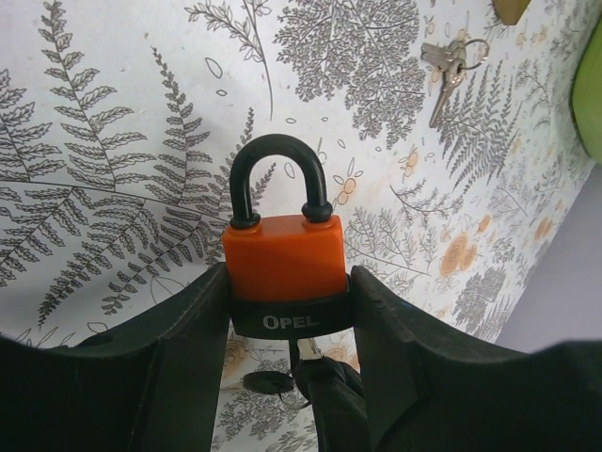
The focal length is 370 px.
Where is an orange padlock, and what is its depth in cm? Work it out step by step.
Position in the image: (285, 261)
Edge pixels: (271, 135), (294, 337)
Span in the image = sqrt((294 - 271)**2 + (337 - 135)**2) = 203 px
Physical span ~ 7.0 cm
Depth = focal length * physical span / span in the image = 370 * 7.0 / 203 = 12.8 cm
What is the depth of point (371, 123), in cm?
20.3
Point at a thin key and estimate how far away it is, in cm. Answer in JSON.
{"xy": [454, 74], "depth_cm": 23.0}
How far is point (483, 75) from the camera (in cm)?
26.2
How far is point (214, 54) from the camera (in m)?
0.132
